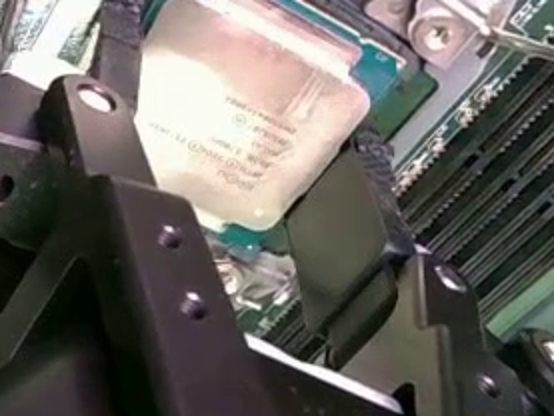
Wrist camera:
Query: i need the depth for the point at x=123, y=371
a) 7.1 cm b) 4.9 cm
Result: a
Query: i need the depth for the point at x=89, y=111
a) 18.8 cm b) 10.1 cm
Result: b
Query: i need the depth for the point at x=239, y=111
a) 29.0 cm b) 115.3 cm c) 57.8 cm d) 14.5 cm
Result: d
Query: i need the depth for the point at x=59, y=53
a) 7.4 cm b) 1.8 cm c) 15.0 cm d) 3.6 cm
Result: c
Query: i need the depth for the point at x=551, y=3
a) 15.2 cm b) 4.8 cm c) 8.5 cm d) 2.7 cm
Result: a
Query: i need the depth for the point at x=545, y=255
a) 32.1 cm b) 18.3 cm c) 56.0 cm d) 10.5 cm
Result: b
